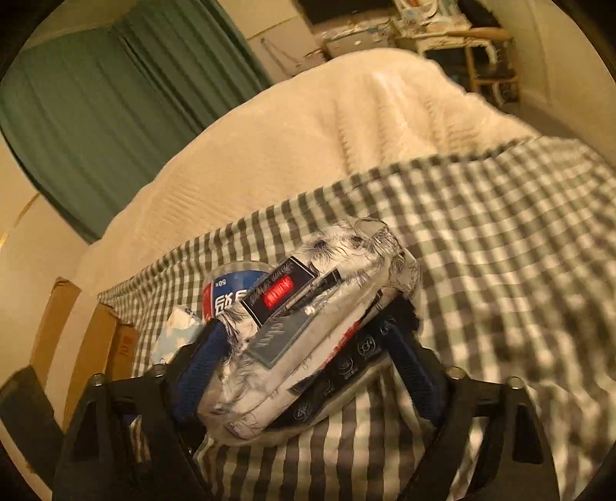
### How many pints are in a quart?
Two pints

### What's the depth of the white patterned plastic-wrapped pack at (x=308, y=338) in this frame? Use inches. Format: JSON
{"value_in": 3.4}

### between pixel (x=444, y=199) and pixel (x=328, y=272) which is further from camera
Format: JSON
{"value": "pixel (x=444, y=199)"}

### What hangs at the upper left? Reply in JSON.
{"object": "green curtains"}

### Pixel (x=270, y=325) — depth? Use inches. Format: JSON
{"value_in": 3.6}

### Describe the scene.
A two-jawed gripper is holding a shiny plastic-wrapped pack over a bed with a checkered cloth and a cream cover. Other packaging lies behind the pack, and a cardboard box is at the left. Green curtains hang in the background, with a desk and a wooden chair further back on the right.

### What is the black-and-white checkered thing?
A cloth or blanket

